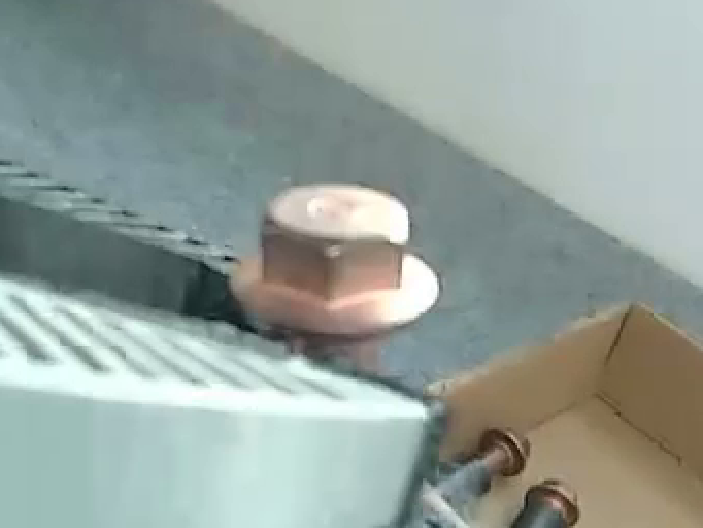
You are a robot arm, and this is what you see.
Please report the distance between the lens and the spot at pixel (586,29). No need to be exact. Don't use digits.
fifty-two centimetres

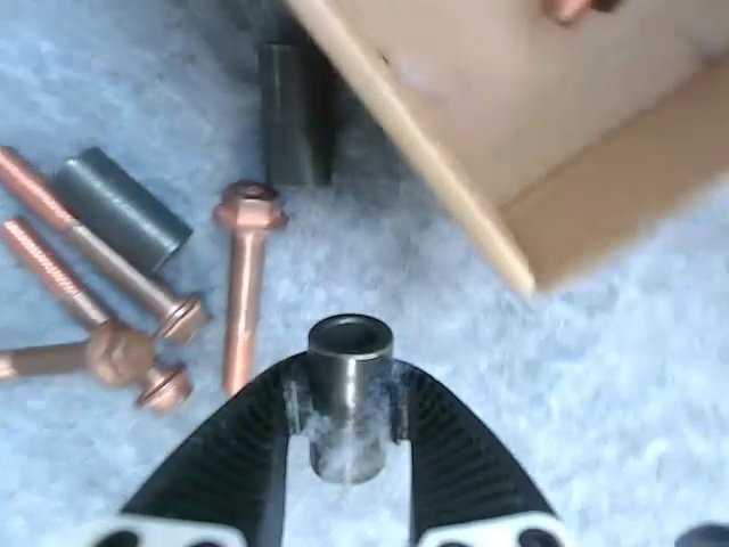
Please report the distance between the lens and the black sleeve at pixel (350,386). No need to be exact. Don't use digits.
eleven centimetres

